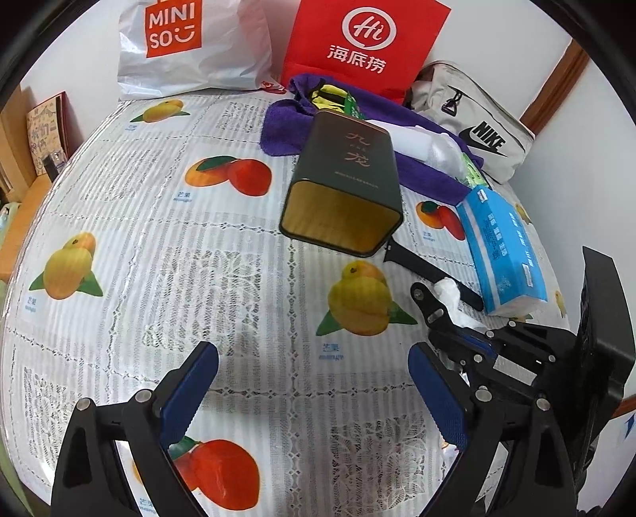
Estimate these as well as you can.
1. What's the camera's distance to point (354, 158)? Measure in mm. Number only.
161
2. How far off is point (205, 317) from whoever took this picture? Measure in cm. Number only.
14.5
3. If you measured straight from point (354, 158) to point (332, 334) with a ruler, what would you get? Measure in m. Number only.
0.126
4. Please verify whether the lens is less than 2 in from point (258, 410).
nope
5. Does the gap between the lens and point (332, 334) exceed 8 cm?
yep
